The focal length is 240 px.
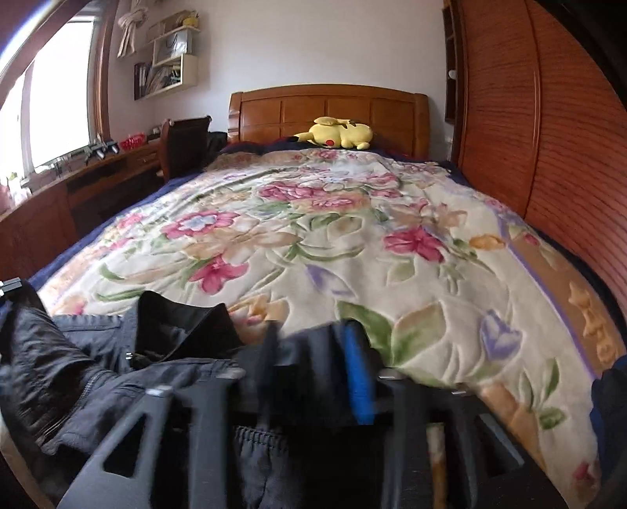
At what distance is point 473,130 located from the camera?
0.995m

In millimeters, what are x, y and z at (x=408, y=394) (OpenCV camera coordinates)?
(30, 39, 70)

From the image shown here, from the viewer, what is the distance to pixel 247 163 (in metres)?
1.344

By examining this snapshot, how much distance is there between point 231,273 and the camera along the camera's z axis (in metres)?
0.486

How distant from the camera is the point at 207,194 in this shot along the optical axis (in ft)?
2.994

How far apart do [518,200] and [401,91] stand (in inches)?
47.62

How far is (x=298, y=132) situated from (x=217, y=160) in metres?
0.591

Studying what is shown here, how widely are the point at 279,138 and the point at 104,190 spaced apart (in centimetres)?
122.9

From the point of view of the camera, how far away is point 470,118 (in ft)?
3.260

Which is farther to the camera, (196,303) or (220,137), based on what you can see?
(220,137)

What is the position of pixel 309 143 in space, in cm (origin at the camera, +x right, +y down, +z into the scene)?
(-2.6, -80.3, 142.9)

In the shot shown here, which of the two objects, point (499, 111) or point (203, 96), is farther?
point (203, 96)

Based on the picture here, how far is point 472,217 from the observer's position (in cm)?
60.0

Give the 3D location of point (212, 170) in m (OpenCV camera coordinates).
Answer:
(-0.576, -0.587, 1.287)

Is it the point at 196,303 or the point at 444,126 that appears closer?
the point at 196,303

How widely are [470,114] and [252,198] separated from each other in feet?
4.077

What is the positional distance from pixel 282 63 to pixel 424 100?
105.5cm

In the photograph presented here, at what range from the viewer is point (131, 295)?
420 millimetres

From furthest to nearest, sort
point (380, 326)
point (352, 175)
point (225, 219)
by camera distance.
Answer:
point (352, 175)
point (225, 219)
point (380, 326)

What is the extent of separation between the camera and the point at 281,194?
885 mm

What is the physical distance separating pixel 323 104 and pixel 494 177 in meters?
1.200

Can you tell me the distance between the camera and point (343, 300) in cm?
42.0

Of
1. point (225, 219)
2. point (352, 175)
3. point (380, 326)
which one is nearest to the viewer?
point (380, 326)
